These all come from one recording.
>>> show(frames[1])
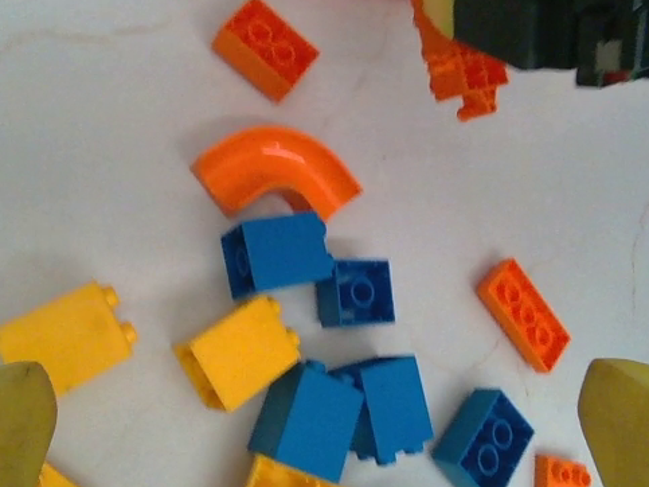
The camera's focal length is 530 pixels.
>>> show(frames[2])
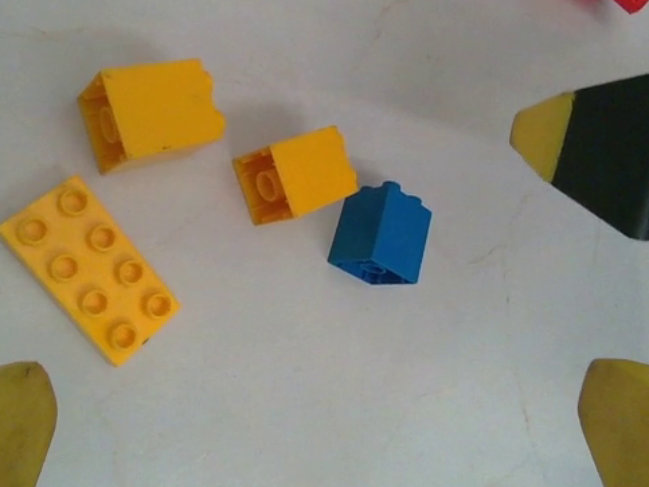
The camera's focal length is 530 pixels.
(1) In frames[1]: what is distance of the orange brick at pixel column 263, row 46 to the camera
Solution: Approximately 275 mm.
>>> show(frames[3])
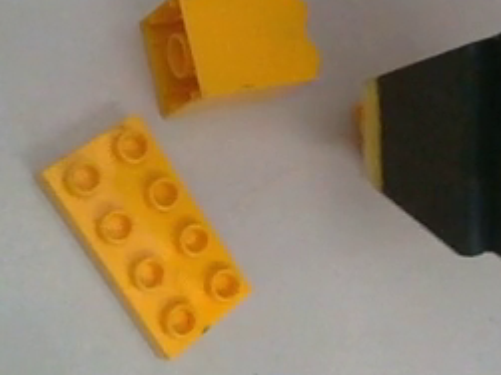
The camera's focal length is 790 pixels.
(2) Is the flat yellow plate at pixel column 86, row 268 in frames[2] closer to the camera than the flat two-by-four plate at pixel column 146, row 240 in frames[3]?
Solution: Yes.
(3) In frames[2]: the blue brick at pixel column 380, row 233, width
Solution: Approximately 43 mm.
